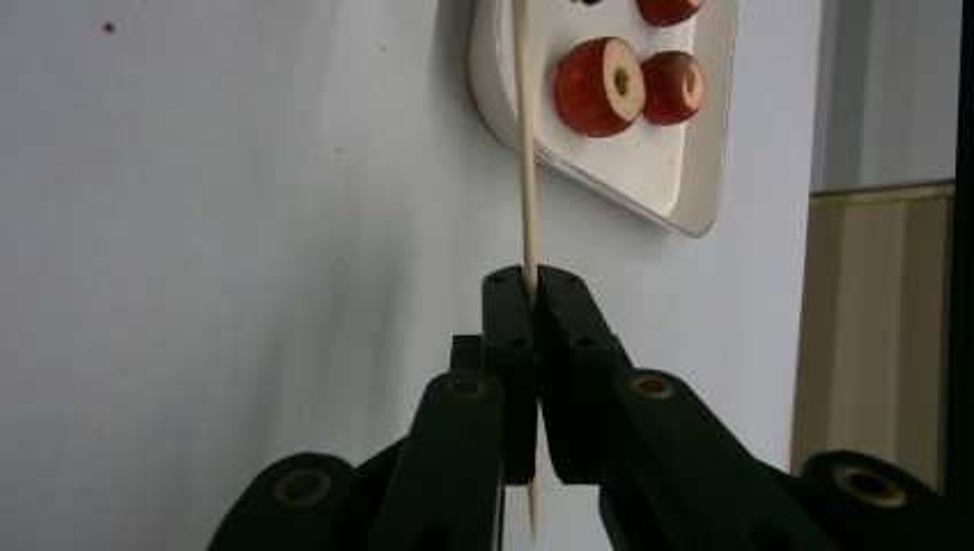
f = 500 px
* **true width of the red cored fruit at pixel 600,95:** 31 millimetres
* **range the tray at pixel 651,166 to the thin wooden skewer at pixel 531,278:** 141 millimetres
